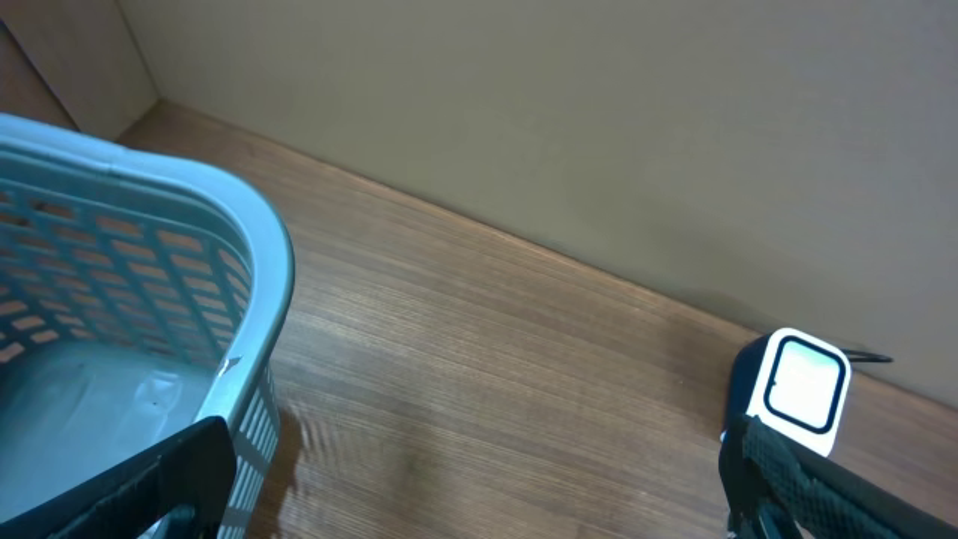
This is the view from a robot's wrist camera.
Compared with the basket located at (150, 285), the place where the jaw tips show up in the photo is lower.
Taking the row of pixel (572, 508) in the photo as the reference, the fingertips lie above it.
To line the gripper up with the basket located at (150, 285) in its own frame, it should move 22 cm to the left and 8 cm down.
